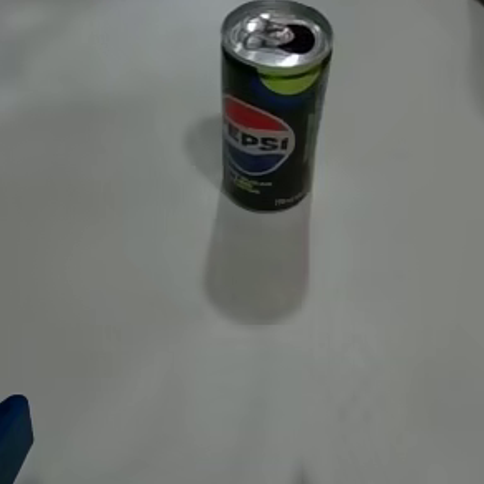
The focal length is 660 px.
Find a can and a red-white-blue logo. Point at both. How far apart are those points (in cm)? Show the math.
Can: at (274, 70), depth ≈ 28.4 cm
Red-white-blue logo: at (249, 140), depth ≈ 31.8 cm
Offset in the image plane ≈ 2.9 cm
Depth offset = 31.8 - 28.4 = 3.4 cm
Total distance = √(offset in the image plane² + depth offset²) = √(2.9² + 3.4²) = 4.5 cm
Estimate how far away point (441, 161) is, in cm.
39.7
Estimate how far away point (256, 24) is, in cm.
30.2
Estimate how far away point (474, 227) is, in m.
0.366
